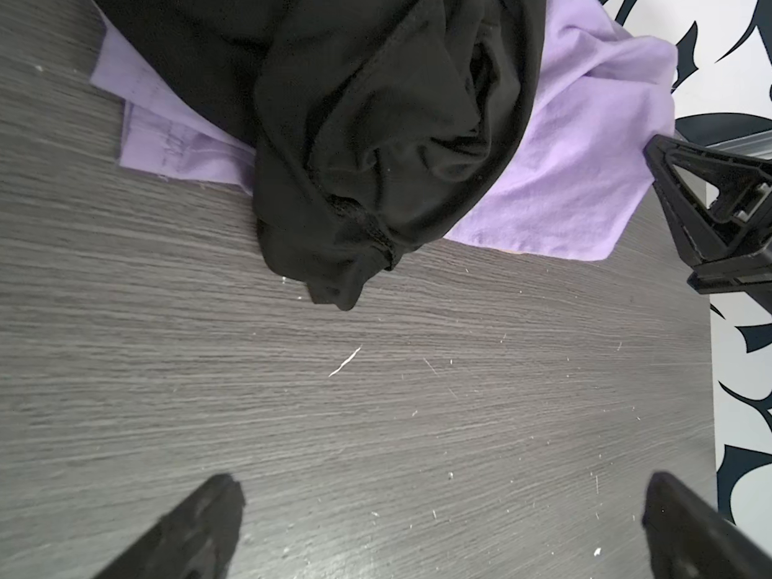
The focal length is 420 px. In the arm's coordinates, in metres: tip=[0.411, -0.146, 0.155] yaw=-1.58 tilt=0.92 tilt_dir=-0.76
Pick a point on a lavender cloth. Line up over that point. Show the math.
Lavender cloth: pixel (564, 197)
Going straight down, the gripper lands at: (233, 418)
Offset right in the image ≈ 0.183 m
Offset up in the image ≈ 0.123 m
Image right, in the arm's axes = (cos(yaw), sin(yaw)) = (cos(-1.58), sin(-1.58)) = (-0.009, -1.000)
Image up, in the arm's axes = (-sin(yaw), cos(yaw)) = (1.000, -0.009)
Move = offset right × image right + offset up × image up = 0.183 × (-0.009, -1.000) + 0.123 × (1.000, -0.009) = (0.121, -0.184) m
Goal = tip + move = (0.411, -0.146) + (0.121, -0.184) = (0.532, -0.330) m
Length of the move = √(0.121² + (-0.184)²) = 0.220 m
Already lined up (within 0.02 m)? 0.220 ≥ 0.02, so no
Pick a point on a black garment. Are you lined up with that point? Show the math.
Black garment: pixel (345, 32)
Going straight down, the gripper lands at: (233, 418)
Offset right in the image ≈ 0.005 m
Offset up in the image ≈ 0.142 m
Image right, in the arm's axes = (cos(yaw), sin(yaw)) = (cos(-1.58), sin(-1.58)) = (-0.009, -1.000)
Image up, in the arm's axes = (-sin(yaw), cos(yaw)) = (1.000, -0.009)
Move = offset right × image right + offset up × image up = 0.005 × (-0.009, -1.000) + 0.142 × (1.000, -0.009) = (0.142, -0.006) m
Goal = tip + move = (0.411, -0.146) + (0.142, -0.006) = (0.553, -0.152) m
Length of the move = √(0.142² + (-0.006)²) = 0.142 m
Lined up (within 0.02 m)? 0.142 ≥ 0.02, so no
